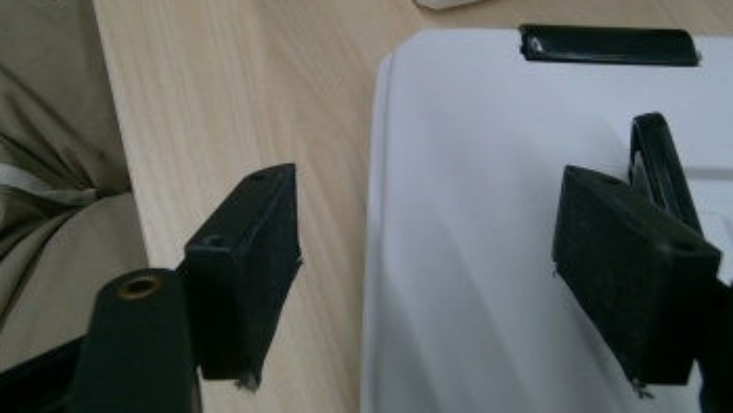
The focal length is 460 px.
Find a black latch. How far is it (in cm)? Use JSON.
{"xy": [608, 42], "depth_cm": 17.3}
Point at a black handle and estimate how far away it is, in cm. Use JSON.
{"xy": [656, 166], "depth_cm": 11.0}
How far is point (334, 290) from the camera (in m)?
0.161
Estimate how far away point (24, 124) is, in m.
0.299
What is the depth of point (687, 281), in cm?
6.6
